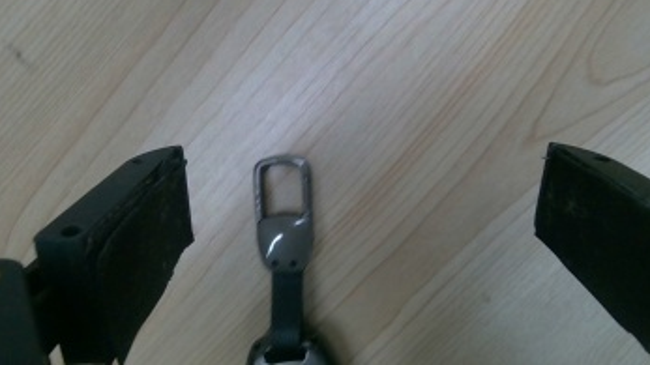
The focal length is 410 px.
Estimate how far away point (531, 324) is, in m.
0.149
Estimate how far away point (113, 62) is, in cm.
16.1
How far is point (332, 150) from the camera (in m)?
0.154
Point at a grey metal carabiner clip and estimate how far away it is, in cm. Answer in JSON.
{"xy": [285, 233], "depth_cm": 14.9}
